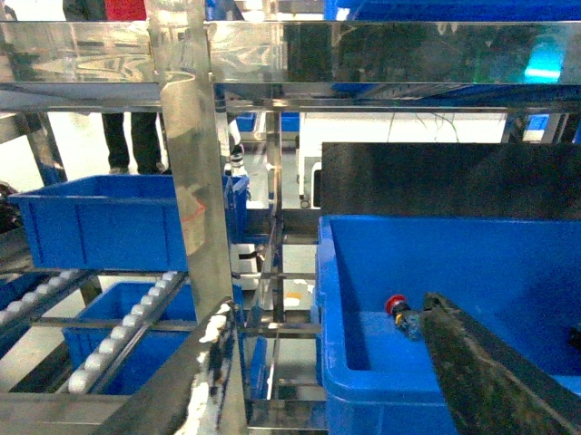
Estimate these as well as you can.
Could you estimate how far pixel (80, 277) is from the camera?
1) 795 mm 2) 378 mm
1
Find which of pixel (354, 390) and pixel (356, 254) lies farther from the camera.
1) pixel (354, 390) 2) pixel (356, 254)
2
camera-to-pixel (46, 127) minus camera-to-pixel (373, 33)?
1) 166 mm 2) 77 mm 3) 770 mm 4) 358 mm
3
